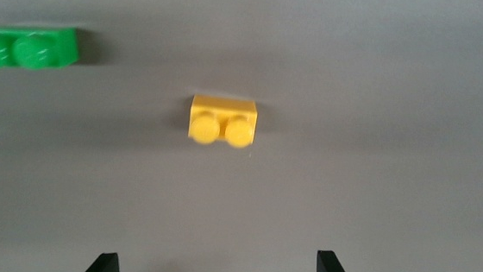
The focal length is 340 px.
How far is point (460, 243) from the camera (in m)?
0.443
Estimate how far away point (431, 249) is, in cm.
44.4
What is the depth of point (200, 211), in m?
0.395
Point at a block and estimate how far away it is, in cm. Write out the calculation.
Pixel: (217, 118)
Edge pixels: (189, 118), (255, 125)
Size in the image = √((255 - 189)² + (125 - 118)²) = 66 px
Actual size ≈ 6.2 cm
Distance = focal length × actual size / size in the image = 340 × 6.2 / 66 = 31.9 cm
